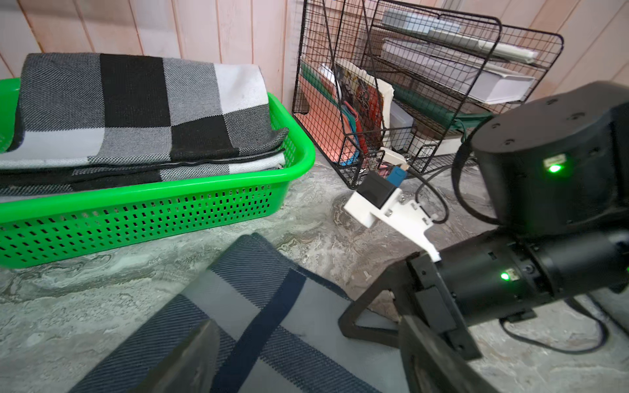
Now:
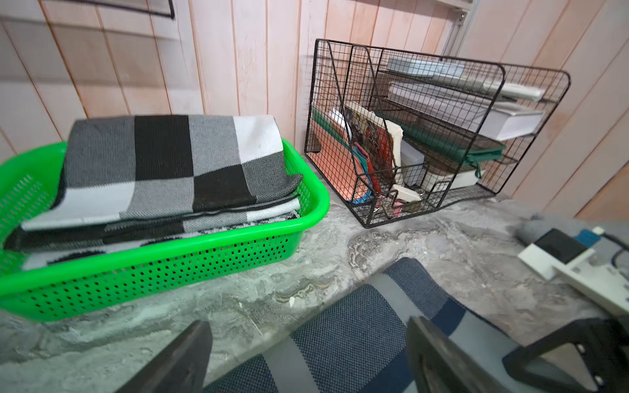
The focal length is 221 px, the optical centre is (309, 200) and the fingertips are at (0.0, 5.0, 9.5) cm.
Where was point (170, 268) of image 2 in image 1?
[148, 216]
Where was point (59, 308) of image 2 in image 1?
[27, 253]
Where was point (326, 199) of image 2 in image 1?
[312, 153]
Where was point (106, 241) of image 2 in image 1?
[75, 186]
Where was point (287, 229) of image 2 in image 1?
[270, 178]
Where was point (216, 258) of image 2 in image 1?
[197, 208]
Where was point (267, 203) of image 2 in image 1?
[250, 156]
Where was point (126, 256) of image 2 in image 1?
[95, 196]
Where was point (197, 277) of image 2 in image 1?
[178, 228]
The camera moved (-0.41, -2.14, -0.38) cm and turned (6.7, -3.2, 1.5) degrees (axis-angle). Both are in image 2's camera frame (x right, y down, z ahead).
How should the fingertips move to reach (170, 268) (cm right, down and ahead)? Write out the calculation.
In image 1: (148, 216)
Lens distortion: small, but non-square pixels can throw off triangulation
Depth ≈ 22.8 cm
Right of the camera ≈ -14.3 cm
Down from the camera ≈ 6.6 cm
Offset = (right, down, depth) − fingertips = (-14.3, 6.6, 22.8) − (0.0, 5.0, 9.5) = (-14.3, 1.6, 13.3) cm
Is that point where the fingertips would close? no
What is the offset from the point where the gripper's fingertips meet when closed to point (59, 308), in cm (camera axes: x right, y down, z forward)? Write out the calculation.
In image 1: (27, 253)
Lens distortion: small, but non-square pixels can throw off triangulation
Depth ≈ 20.8 cm
Right of the camera ≈ -23.7 cm
Down from the camera ≈ 9.5 cm
Offset = (right, down, depth) − fingertips = (-23.7, 9.5, 20.8) − (0.0, 5.0, 9.5) = (-23.7, 4.5, 11.3) cm
Is that point where the fingertips would close? no
